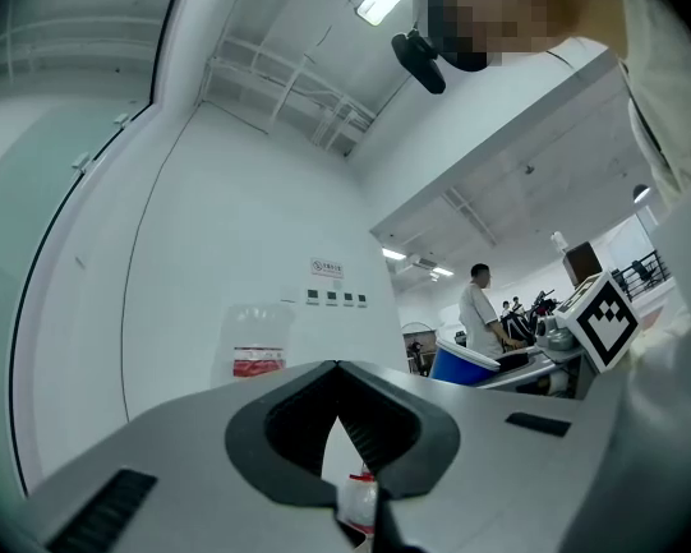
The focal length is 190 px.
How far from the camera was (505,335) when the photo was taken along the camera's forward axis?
1538 millimetres

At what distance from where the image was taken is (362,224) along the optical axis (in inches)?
76.31

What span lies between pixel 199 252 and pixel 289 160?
1.299m

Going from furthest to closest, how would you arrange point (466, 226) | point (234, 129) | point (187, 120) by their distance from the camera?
point (466, 226) → point (234, 129) → point (187, 120)

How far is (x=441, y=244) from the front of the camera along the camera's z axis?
16.913ft

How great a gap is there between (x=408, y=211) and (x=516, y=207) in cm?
456.1

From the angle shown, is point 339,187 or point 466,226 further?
point 466,226

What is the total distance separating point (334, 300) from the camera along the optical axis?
131.0 centimetres

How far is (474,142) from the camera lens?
1087mm

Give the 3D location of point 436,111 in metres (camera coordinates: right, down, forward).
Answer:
(0.878, -1.567, 1.370)

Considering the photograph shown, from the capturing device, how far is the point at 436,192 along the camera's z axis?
1527 mm

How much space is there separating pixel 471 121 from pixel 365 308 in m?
1.734

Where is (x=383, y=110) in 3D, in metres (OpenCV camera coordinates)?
(0.508, -2.160, 1.974)

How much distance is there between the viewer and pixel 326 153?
7.076ft

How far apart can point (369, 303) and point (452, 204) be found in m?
3.638

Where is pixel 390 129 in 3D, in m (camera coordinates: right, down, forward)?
(0.535, -1.733, 1.881)

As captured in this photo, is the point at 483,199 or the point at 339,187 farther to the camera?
the point at 483,199

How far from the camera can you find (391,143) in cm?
186.1

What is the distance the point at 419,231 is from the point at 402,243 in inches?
21.72

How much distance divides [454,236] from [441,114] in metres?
4.144

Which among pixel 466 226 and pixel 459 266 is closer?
pixel 466 226

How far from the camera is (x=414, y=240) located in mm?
4896

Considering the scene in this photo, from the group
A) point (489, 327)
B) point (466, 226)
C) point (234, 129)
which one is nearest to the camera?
point (234, 129)
